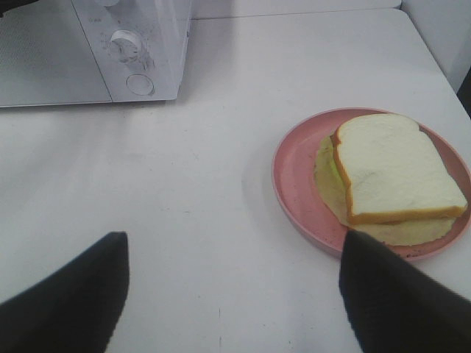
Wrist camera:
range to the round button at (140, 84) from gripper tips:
0.422 m
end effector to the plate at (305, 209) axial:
0.257 m
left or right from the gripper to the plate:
right
